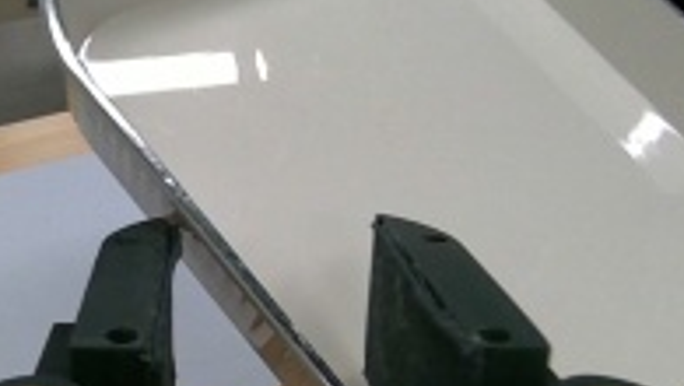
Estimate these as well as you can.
Input: Does the spot at (412, 114) or the spot at (22, 68) sit farther from the camera?
Output: the spot at (22, 68)
Input: Does the spot at (398, 163) or the spot at (40, 57) sit farther from the camera?
Output: the spot at (40, 57)
Input: Does the spot at (121, 156) or the spot at (8, 121) sit farther from the camera?
Output: the spot at (8, 121)
Input: Looking at this photo, what's the depth of the spot at (250, 363)?
Output: 0.306 meters
Input: How far is the spot at (250, 363) away from the spot at (22, 68)?
Output: 1.842 meters
Input: The spot at (121, 156) is how far from the spot at (398, 163)?
Output: 0.079 meters
Input: What is the direct line distance between the spot at (40, 57) and the spot at (8, 121)?
Output: 0.380 meters
